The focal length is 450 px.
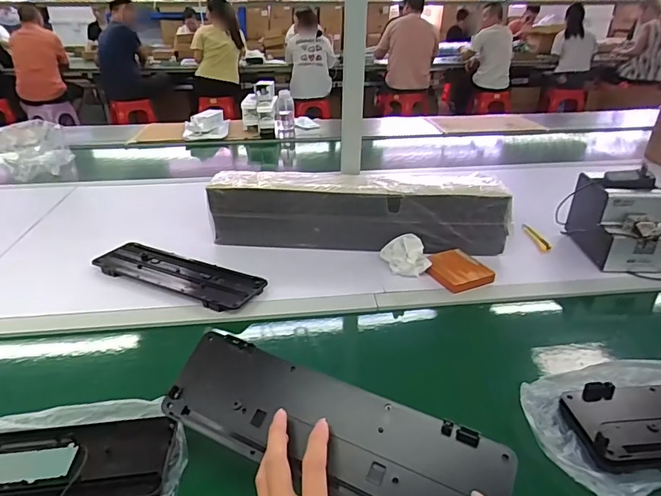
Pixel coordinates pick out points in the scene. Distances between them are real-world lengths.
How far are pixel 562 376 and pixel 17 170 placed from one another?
1.54 m

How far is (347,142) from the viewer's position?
1.02 m

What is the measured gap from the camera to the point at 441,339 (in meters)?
0.94

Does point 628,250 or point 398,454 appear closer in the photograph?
point 398,454

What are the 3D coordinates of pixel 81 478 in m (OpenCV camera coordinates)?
(-0.274, 0.252, 0.495)

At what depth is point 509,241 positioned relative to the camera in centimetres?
93.9

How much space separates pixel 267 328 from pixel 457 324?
38.0 cm

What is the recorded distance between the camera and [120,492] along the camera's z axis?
0.48 metres

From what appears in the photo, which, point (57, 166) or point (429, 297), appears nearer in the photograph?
point (429, 297)

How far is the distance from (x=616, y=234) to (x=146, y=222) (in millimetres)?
1210

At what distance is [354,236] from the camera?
3.149 feet

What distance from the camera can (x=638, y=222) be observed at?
85.4 cm

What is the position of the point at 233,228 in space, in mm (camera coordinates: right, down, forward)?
(-207, -41, 962)

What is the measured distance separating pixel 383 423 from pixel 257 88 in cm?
165.4

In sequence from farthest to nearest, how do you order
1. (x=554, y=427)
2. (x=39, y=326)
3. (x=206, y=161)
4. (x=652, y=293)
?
(x=206, y=161) → (x=652, y=293) → (x=39, y=326) → (x=554, y=427)

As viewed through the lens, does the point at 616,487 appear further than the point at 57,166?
No

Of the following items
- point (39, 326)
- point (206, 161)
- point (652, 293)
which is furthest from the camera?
point (206, 161)

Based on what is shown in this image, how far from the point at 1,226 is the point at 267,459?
124.8cm

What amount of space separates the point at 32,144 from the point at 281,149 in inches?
35.85

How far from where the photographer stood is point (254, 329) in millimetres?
811

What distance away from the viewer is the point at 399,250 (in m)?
0.85

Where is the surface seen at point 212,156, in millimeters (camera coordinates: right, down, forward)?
(-474, -368, 1818)

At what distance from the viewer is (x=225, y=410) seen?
48.7 centimetres
